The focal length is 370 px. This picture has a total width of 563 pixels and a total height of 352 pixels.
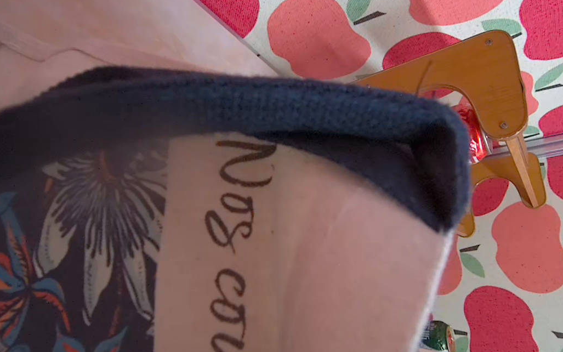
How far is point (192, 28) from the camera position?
0.446 meters

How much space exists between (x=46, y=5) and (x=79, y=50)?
0.039m

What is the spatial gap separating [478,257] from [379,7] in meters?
0.607

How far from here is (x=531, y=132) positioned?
31.56 inches

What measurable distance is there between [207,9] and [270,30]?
0.097 metres

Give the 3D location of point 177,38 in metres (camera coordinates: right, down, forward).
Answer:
(-0.118, -0.147, 0.425)

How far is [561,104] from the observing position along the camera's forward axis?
2.322 ft

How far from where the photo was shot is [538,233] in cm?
78.4

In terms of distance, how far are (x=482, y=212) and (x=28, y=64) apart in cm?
90.1

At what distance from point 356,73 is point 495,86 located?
0.979ft

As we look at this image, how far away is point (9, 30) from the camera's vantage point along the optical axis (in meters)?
0.287

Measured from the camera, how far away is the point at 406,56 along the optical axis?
60.0 cm

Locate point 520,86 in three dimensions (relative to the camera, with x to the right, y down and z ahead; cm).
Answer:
(23.1, -8.0, 35.1)

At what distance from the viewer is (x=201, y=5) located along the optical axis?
1.607 ft

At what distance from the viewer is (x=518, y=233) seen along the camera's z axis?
80.7cm

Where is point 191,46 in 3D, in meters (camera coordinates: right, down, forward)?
(-0.107, -0.144, 0.440)

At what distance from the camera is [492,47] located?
37.2cm
